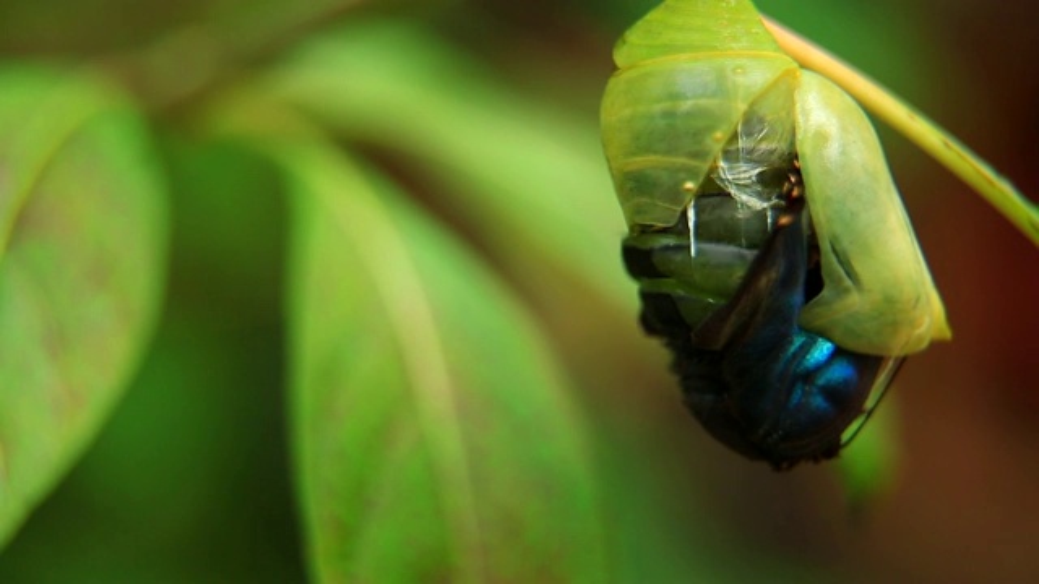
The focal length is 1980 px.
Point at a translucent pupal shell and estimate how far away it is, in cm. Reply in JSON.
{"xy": [859, 234], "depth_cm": 10.8}
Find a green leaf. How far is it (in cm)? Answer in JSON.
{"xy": [469, 146], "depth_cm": 17.0}
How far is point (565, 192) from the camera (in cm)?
16.7
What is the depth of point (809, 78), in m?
0.109
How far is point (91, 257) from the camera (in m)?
0.129
